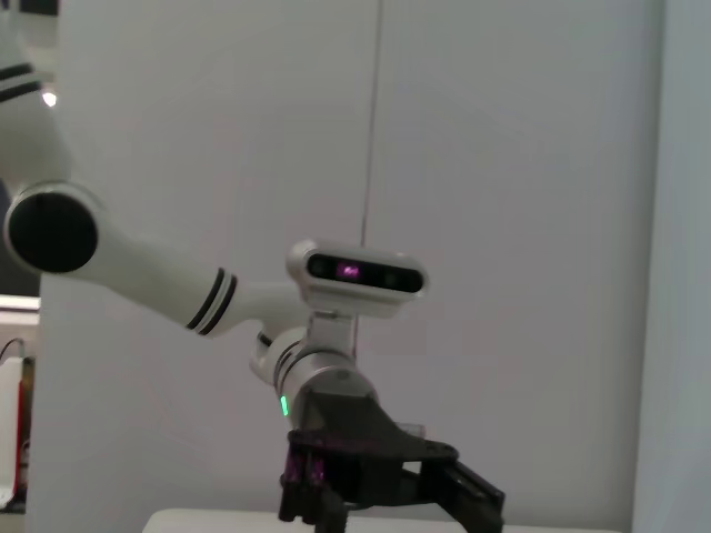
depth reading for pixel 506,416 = 80.1 centimetres
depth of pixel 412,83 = 76.1 centimetres
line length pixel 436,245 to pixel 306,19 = 29.0 centimetres
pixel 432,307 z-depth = 78.1 centimetres
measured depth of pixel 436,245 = 77.7 centimetres
